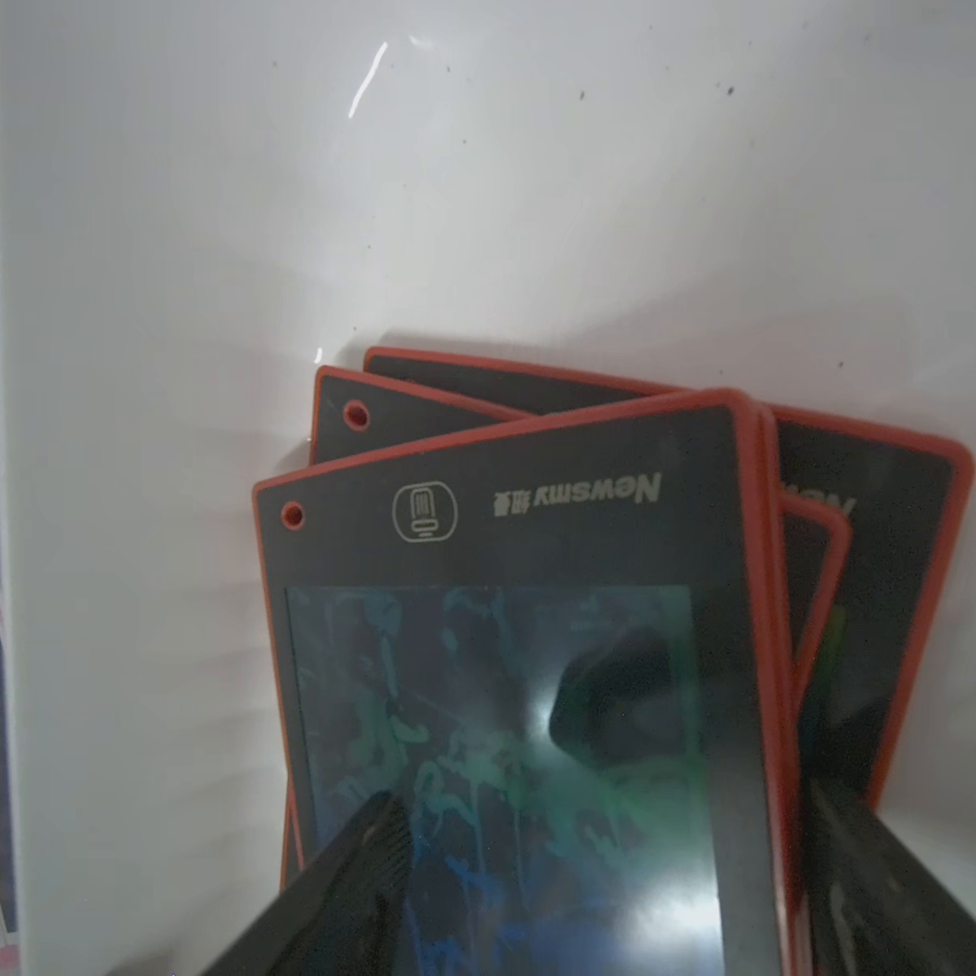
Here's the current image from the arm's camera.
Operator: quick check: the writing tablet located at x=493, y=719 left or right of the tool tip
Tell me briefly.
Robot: Should be left.
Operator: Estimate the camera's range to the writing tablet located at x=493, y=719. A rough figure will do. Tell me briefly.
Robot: Approximately 10 cm.
